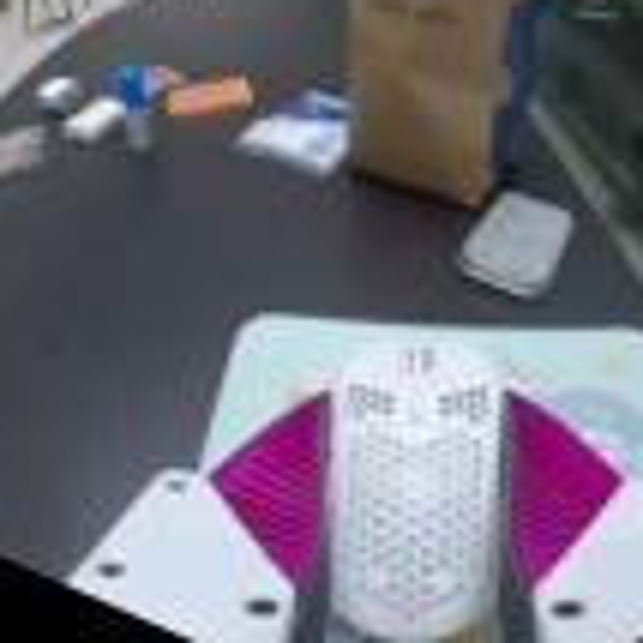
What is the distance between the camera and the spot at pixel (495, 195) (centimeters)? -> 40.6 cm
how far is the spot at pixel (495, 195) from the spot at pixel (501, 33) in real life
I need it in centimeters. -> 14.5 cm
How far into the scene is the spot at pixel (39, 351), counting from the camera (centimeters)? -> 31.5 cm
